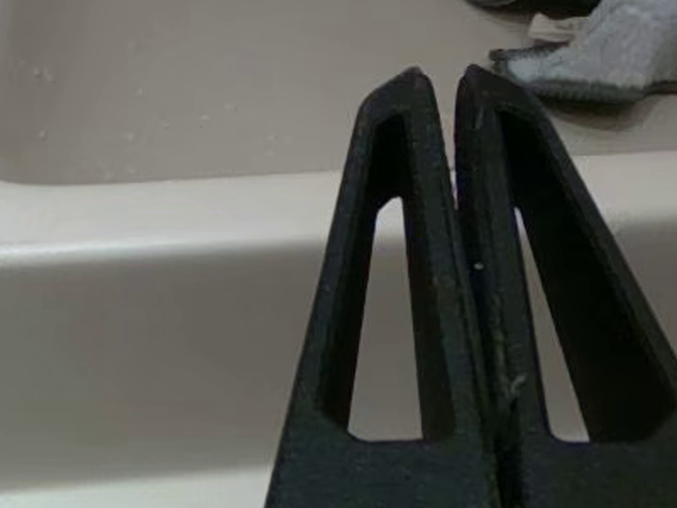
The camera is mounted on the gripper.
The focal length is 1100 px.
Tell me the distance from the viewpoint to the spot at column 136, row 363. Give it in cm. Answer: about 17.8 centimeters
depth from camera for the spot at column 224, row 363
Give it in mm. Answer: about 180 millimeters
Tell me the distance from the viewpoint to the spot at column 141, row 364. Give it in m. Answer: about 0.179 meters
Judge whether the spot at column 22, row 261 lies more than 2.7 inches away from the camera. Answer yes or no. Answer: yes
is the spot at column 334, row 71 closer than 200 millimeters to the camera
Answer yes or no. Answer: no
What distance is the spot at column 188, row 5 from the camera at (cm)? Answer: about 32.2 centimeters
